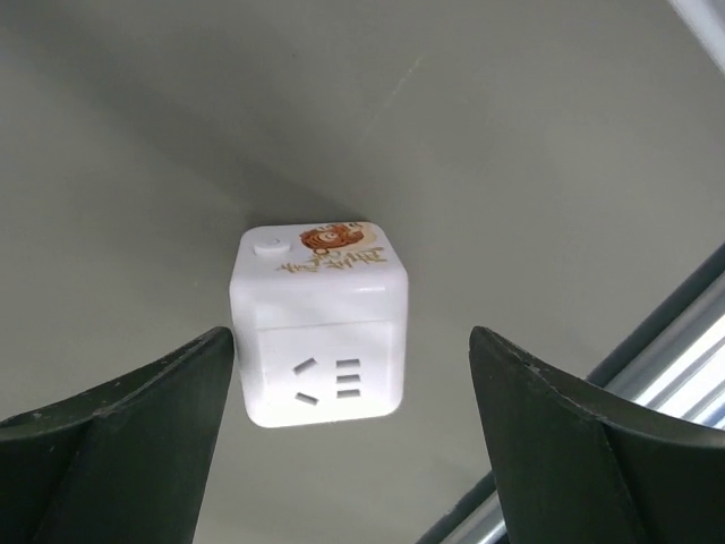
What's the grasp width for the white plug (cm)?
Roughly 5.4 centimeters
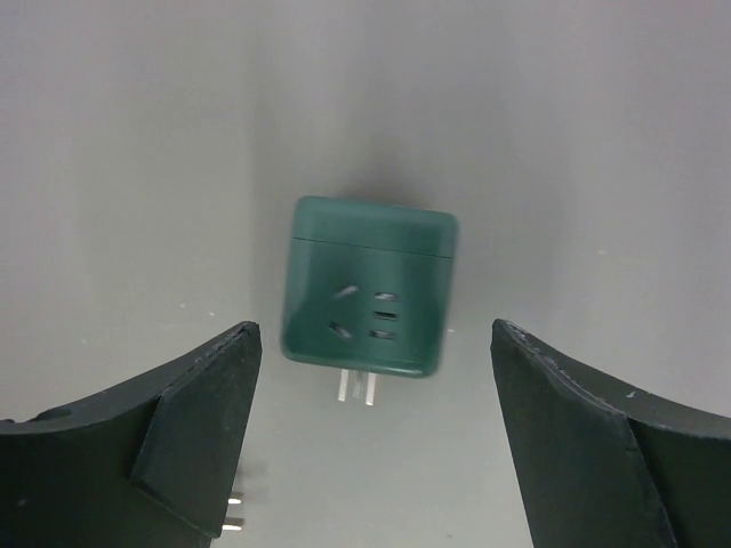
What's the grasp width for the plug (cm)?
Roughly 5.8 centimeters
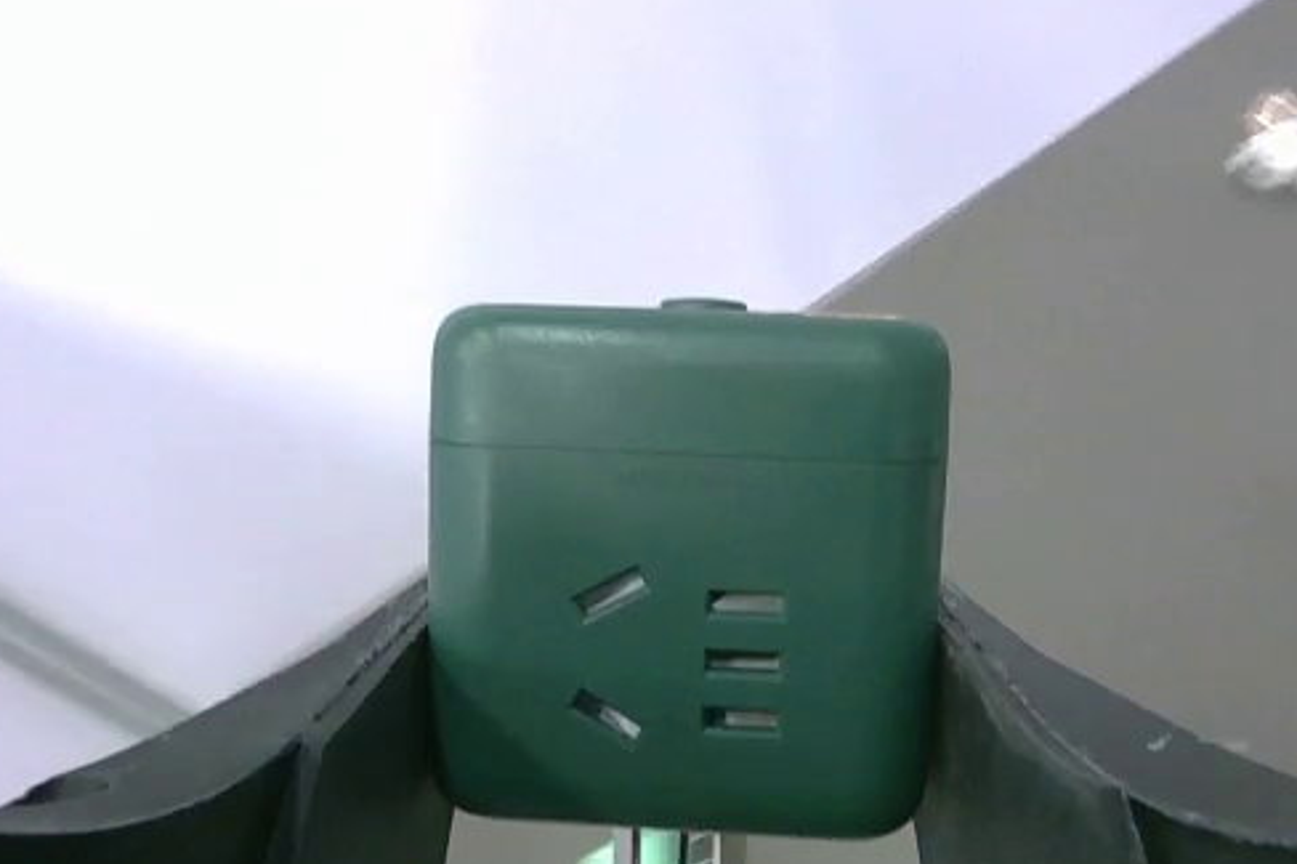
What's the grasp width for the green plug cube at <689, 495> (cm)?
Roughly 5.4 centimeters
